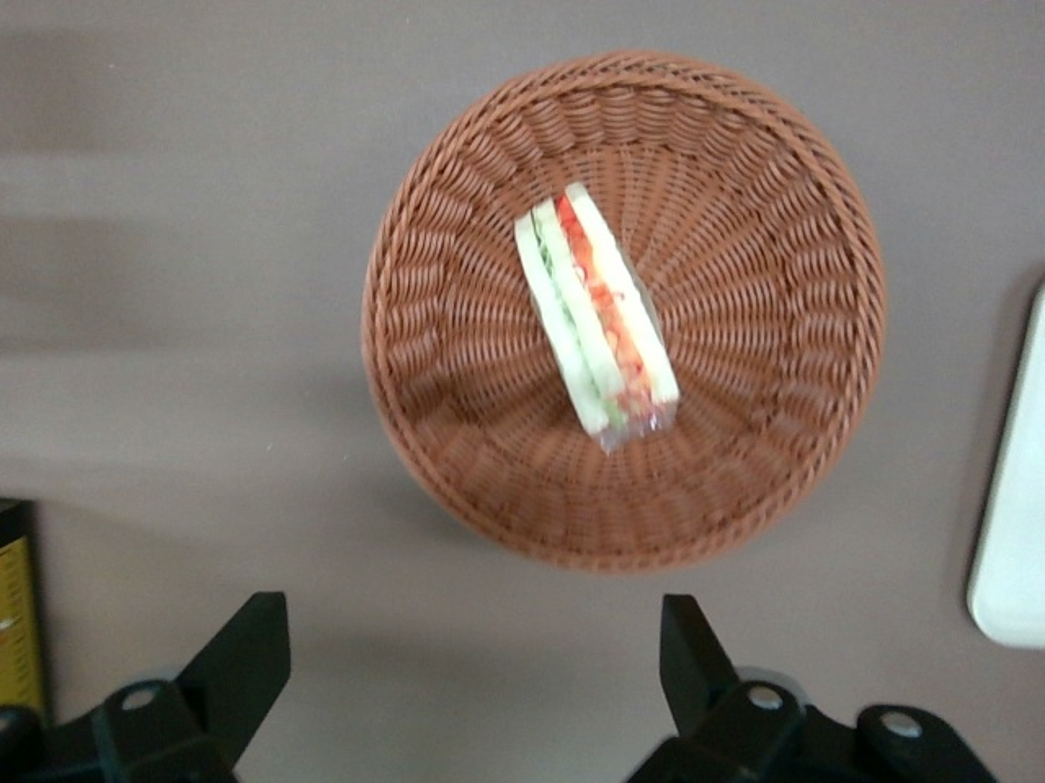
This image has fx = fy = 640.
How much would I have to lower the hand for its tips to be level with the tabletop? I'd estimate 10.4in.
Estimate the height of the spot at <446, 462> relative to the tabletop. Its height is 1.7in.
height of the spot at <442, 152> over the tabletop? Its height is 2.3in.
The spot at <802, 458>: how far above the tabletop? It's 2.1in up.
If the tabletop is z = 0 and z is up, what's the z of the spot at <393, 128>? It's 0.0in up.
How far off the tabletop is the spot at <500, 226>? Its height is 0.6in.
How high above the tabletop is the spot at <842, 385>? It's 2.1in up.
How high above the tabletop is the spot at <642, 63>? Its height is 2.2in.
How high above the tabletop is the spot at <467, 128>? It's 2.3in up.
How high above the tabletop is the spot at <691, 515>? It's 1.5in up.
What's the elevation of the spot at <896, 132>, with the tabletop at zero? It's 0.0in up.
